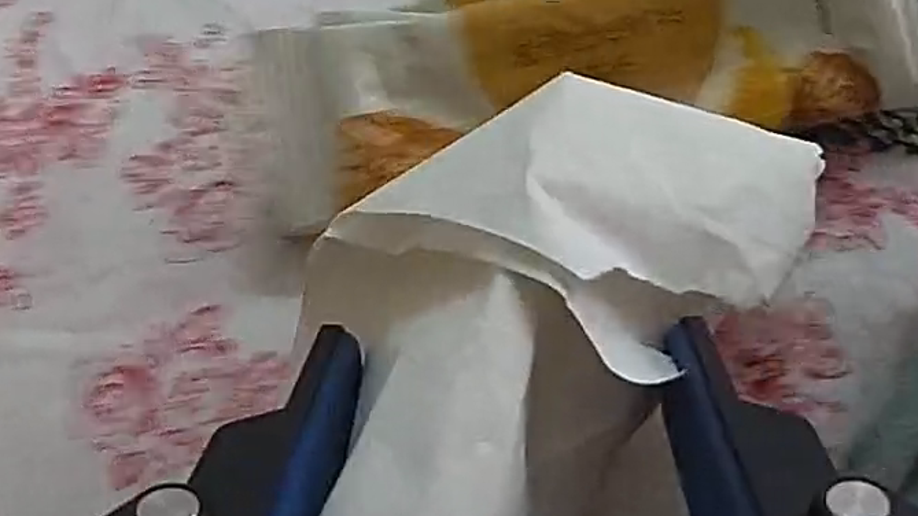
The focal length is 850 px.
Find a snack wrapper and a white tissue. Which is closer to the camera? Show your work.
Snack wrapper: at (796, 29), depth ~ 16.7 cm
White tissue: at (515, 283), depth ~ 10.5 cm
Comparison: 10.5 < 16.7
Closer to the camera: white tissue
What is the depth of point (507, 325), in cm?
10.2
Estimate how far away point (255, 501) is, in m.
0.078
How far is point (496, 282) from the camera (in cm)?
10.5
